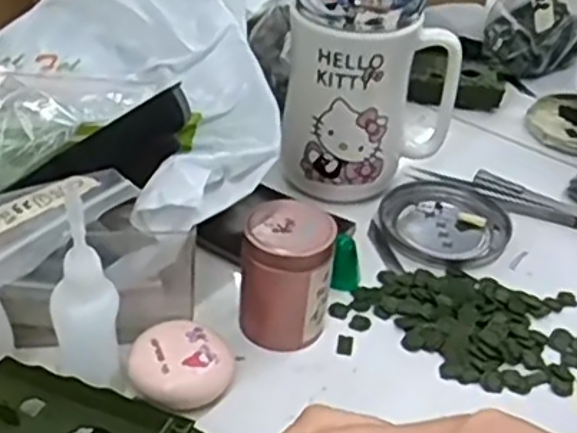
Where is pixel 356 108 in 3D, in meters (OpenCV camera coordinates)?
(0.039, -0.062, 0.484)

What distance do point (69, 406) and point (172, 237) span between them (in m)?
0.088

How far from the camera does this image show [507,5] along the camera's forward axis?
0.689 metres

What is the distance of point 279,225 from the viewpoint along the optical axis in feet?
1.308

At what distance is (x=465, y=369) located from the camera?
41.5cm

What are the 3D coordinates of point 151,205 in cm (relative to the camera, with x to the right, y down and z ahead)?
(-6.1, -0.4, 37.0)

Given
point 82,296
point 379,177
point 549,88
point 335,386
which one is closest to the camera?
point 82,296

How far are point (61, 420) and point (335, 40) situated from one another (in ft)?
0.810

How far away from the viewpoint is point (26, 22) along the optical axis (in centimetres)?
46.7

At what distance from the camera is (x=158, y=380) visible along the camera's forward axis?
1.221 ft

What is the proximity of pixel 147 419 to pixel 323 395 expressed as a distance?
9.3 cm

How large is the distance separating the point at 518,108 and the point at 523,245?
0.189 metres

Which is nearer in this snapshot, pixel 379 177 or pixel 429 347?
pixel 429 347

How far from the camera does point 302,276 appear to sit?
392 millimetres

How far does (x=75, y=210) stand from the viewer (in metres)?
0.333

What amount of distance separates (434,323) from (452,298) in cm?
2.2

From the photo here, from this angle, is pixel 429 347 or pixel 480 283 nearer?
pixel 429 347

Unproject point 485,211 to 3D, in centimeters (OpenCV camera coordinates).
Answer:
(12.6, -0.3, 52.9)

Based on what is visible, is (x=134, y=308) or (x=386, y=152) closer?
(x=134, y=308)

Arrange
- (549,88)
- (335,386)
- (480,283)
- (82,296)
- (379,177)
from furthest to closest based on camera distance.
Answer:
(549,88), (379,177), (480,283), (335,386), (82,296)

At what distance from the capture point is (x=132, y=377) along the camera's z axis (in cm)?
37.7

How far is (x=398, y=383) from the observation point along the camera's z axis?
1.342ft

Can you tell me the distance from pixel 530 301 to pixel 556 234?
7.7cm
